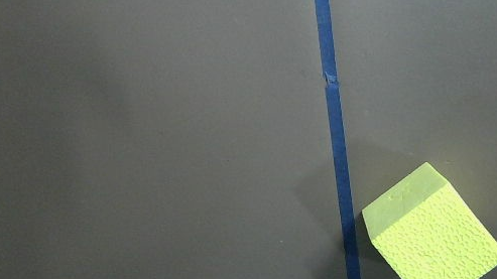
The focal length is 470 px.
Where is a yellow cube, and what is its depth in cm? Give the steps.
Pixel: (425, 232)
Edge pixels: (392, 267), (467, 207)
Size in the image = √((467 − 392)² + (267 − 207)²) = 96 px
Actual size ≈ 5.7 cm
Depth = focal length × actual size ÷ size in the image = 470 × 5.7 ÷ 96 = 27.9 cm
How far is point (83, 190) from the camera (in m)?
0.347
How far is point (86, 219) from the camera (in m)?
0.349
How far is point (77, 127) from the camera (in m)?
0.342
